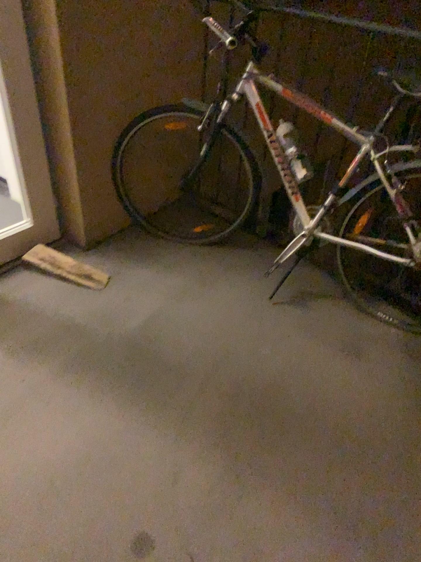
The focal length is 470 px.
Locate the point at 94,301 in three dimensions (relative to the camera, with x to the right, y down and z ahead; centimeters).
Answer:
(-48, 11, 195)

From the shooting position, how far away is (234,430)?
149cm

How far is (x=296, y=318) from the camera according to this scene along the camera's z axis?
1928mm

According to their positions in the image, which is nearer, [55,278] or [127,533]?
[127,533]

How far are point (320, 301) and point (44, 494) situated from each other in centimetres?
130

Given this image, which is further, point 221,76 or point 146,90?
point 221,76

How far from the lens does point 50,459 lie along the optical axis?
54.4 inches

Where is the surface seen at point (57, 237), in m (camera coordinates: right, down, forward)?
(-0.72, -0.18, 2.21)

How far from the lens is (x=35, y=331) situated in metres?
1.79

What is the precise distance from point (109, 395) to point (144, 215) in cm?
114

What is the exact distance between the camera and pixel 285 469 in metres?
1.39

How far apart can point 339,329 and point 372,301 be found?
0.22 metres

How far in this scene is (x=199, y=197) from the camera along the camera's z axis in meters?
2.68

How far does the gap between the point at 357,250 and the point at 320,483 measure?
0.91 m

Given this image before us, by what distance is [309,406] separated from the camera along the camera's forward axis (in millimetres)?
1579

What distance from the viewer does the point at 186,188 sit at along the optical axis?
2287 millimetres

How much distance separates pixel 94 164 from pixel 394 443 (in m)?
1.63

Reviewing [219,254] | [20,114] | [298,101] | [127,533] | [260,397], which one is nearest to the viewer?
[127,533]

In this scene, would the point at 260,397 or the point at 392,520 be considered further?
the point at 260,397

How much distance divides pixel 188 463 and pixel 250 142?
1.36 m

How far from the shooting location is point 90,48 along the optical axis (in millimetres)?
1813

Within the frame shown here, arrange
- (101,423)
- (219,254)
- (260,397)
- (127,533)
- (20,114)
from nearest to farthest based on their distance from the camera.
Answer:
(127,533) < (101,423) < (260,397) < (20,114) < (219,254)

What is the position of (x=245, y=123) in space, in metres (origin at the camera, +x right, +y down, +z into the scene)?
(0.16, -0.67, 2.06)
